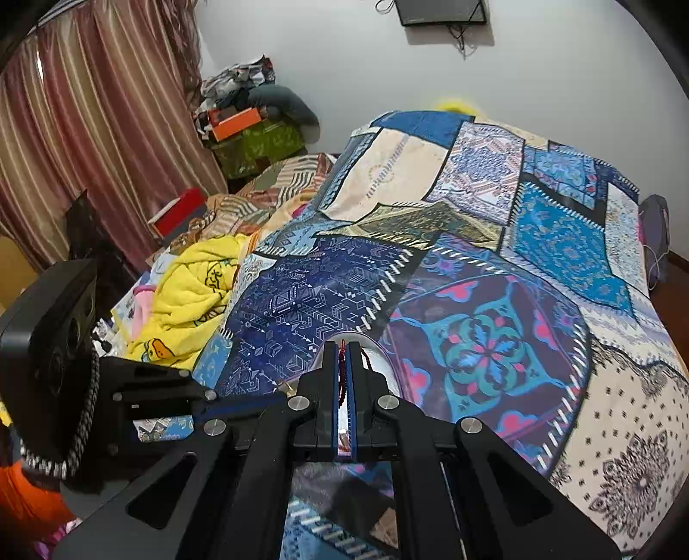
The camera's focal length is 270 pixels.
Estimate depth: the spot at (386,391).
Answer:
8.6 centimetres
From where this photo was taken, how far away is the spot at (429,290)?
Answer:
23.5 centimetres
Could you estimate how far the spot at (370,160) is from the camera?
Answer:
52.8 centimetres
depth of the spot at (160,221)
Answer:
99.3 centimetres
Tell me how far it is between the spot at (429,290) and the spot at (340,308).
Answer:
8.8 centimetres
